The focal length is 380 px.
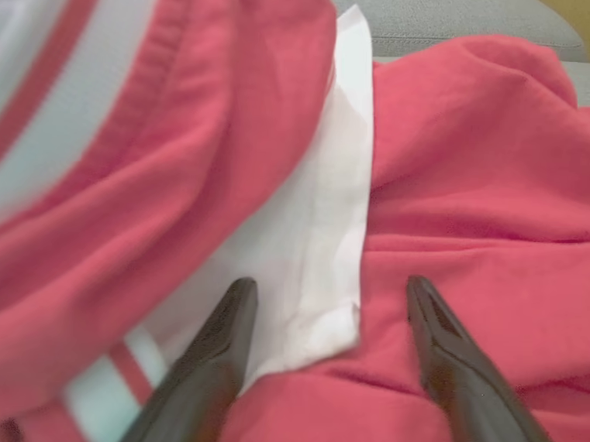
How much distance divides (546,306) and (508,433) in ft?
0.149

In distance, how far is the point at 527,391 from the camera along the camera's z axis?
0.083m

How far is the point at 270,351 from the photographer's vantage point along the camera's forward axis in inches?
3.77

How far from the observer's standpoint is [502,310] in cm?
9.2

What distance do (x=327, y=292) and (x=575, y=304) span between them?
0.063m

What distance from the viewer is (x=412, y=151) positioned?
109 mm

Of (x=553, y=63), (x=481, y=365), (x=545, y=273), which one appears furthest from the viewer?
(x=553, y=63)

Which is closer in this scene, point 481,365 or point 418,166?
point 481,365

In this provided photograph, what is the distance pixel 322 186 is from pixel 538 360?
0.072 metres

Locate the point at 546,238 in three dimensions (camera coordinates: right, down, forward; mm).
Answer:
(72, 5, 101)

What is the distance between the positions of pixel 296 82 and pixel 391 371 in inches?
3.04

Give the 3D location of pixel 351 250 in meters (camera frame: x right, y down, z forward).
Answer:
(0.016, 0.008, 0.104)

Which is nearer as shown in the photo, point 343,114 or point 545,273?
point 545,273

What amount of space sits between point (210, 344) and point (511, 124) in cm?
10.0

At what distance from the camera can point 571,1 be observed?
1.993 ft

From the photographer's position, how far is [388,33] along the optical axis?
0.446m

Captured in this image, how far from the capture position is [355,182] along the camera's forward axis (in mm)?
109

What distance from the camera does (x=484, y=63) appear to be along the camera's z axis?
10.7cm

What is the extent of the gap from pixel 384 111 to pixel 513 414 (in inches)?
3.49

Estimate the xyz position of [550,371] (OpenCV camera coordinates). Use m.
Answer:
(0.060, 0.035, 0.080)

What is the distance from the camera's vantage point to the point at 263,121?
0.320 feet

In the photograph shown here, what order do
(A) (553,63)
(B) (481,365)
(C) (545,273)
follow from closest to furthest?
1. (B) (481,365)
2. (C) (545,273)
3. (A) (553,63)
